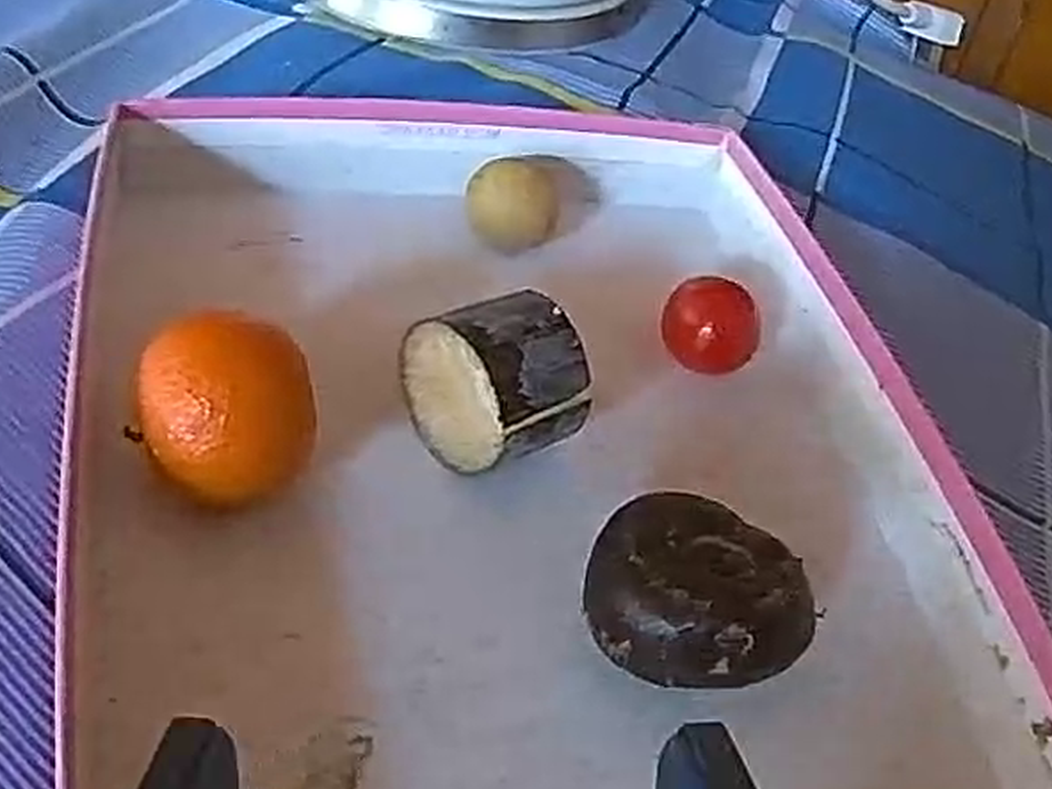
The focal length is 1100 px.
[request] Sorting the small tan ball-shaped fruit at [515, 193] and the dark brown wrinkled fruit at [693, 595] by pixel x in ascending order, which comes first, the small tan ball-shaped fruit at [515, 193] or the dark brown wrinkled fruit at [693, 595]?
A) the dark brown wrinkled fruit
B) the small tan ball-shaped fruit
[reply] B) the small tan ball-shaped fruit
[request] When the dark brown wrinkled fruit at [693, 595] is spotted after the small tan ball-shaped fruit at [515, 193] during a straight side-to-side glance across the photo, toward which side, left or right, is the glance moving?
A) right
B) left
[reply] A) right
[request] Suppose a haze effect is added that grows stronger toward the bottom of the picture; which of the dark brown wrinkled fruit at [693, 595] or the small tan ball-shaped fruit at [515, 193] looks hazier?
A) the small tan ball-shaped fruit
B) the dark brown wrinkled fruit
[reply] B) the dark brown wrinkled fruit
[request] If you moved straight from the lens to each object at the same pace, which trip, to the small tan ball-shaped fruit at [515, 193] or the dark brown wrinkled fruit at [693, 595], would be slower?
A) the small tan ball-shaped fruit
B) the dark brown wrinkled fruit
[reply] A) the small tan ball-shaped fruit
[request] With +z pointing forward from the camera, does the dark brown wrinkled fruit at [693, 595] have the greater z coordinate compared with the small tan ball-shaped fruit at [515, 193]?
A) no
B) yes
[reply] A) no
